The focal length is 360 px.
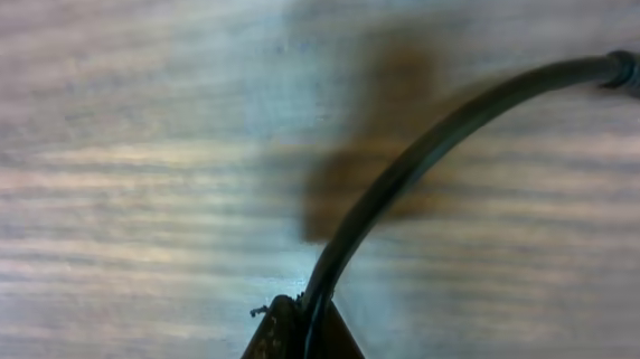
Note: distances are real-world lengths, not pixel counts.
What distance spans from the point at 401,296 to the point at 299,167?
0.054 meters

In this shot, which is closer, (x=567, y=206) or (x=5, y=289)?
(x=567, y=206)

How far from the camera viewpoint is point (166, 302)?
127mm

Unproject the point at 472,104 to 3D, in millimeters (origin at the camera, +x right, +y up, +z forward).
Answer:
(39, 19, 93)

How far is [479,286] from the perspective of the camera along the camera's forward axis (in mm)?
114

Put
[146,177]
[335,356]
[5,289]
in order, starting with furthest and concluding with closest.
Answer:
[5,289] > [146,177] > [335,356]

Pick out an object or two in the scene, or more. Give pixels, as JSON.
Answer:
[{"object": "black cable", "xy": [405, 175]}]

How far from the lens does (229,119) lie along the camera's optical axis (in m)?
0.103

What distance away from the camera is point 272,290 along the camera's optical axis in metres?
0.121

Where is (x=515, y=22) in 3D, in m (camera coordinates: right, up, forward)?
(0.047, 0.038, 0.088)

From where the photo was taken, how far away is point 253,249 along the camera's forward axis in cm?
11.7

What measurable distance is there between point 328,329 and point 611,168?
0.087 metres

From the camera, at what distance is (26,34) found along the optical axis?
3.92 inches

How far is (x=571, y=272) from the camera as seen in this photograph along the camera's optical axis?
0.109 m

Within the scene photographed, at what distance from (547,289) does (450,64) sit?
76mm

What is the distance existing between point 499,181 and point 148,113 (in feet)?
0.335

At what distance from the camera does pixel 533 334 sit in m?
0.118

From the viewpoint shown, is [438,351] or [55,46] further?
[438,351]
